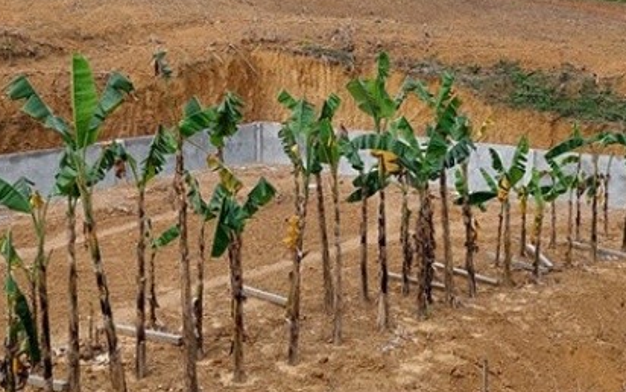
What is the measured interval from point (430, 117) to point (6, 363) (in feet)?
48.1

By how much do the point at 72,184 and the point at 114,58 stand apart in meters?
15.2

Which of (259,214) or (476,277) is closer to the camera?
(476,277)

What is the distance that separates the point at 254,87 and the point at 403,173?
12.5 metres

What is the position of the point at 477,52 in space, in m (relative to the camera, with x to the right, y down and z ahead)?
(4.43, -3.86, 23.30)

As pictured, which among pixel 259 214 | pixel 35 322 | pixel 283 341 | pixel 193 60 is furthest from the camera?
pixel 193 60

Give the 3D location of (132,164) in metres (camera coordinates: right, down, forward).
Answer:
(-2.09, -0.37, 10.17)

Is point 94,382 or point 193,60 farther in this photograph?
point 193,60

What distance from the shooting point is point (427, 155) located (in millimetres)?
11865

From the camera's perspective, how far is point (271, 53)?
78.3 ft

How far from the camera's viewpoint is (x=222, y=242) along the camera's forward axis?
945cm

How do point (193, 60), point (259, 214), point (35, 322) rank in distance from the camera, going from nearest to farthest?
point (35, 322)
point (259, 214)
point (193, 60)

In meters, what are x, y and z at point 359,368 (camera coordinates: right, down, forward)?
(0.55, 2.03, 10.40)

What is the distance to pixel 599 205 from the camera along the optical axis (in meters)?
18.4

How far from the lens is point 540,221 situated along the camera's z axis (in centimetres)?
1331

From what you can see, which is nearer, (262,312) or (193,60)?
(262,312)

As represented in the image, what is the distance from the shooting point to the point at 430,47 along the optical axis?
2383 cm

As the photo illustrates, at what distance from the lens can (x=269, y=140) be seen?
74.1 feet

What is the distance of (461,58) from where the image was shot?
23049 mm

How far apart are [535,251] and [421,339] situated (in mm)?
3393

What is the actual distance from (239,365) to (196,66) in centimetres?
1422

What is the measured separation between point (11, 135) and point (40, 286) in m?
11.4

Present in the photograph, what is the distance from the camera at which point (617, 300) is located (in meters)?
13.2
